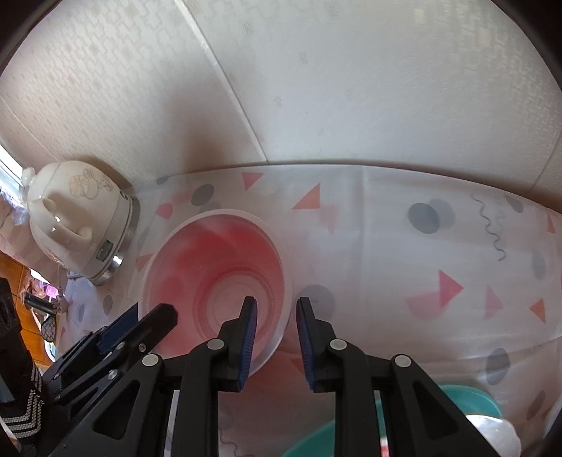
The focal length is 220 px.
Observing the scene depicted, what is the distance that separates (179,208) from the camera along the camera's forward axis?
214 mm

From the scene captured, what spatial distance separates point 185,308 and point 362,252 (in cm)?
14.1

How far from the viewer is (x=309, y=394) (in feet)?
0.357

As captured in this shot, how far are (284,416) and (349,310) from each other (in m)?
0.084

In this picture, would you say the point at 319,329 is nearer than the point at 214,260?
Yes

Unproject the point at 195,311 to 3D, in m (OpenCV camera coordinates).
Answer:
(-0.065, 0.057, 0.156)

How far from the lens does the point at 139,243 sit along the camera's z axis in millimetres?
213

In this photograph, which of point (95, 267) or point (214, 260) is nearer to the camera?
point (214, 260)

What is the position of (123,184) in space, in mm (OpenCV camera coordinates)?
(-236, -87, 260)

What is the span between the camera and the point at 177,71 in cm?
11.2

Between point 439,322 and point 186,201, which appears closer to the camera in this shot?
point 439,322

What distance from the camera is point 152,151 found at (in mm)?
195

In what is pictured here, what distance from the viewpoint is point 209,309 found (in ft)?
0.524

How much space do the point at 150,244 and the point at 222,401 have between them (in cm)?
17.2

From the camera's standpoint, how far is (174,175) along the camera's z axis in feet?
0.759

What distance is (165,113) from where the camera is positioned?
0.149m

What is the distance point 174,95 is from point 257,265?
158 millimetres
